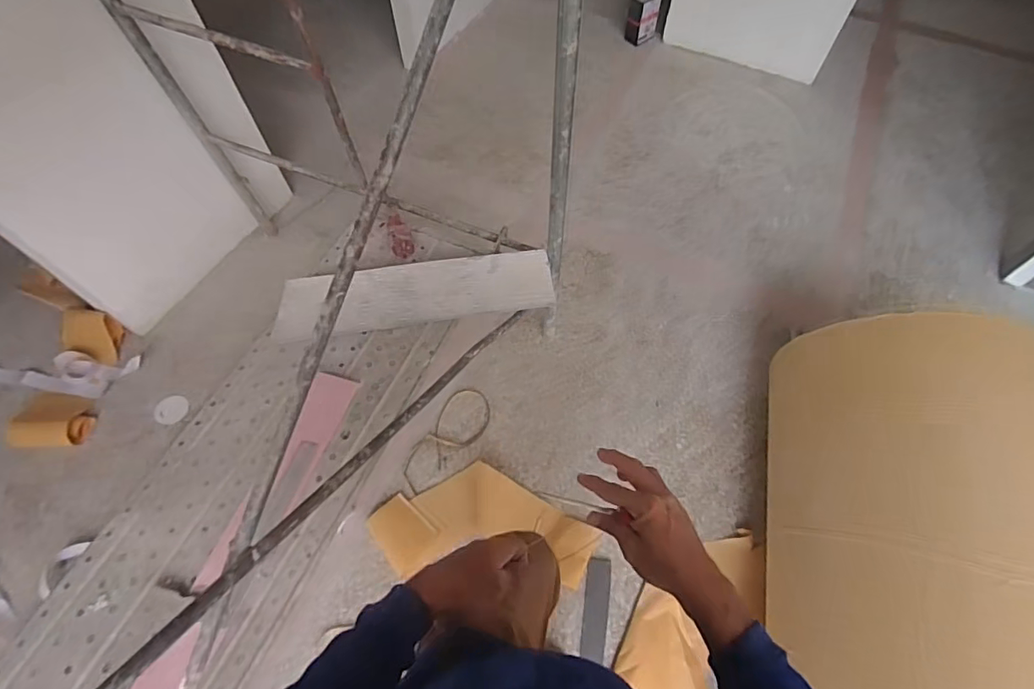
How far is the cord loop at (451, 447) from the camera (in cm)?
173.9
